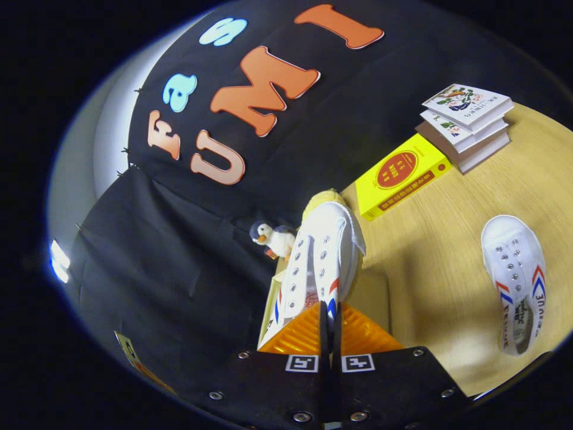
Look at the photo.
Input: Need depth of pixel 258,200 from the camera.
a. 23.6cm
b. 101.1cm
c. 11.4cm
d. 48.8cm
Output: b
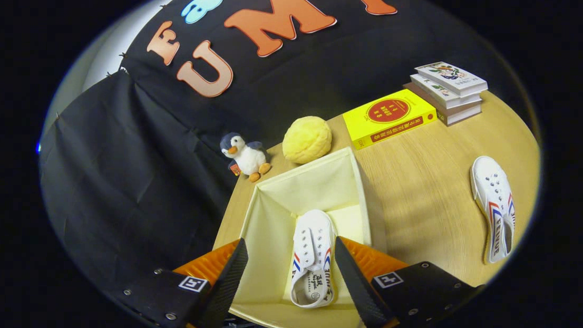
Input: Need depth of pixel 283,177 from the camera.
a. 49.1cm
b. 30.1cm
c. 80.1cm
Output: b
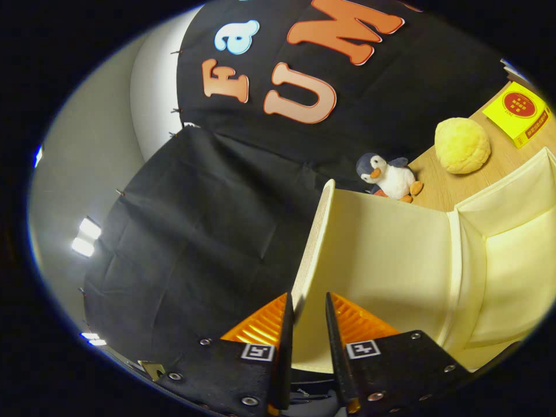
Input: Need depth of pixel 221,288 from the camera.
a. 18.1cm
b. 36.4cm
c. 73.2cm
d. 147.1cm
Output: c
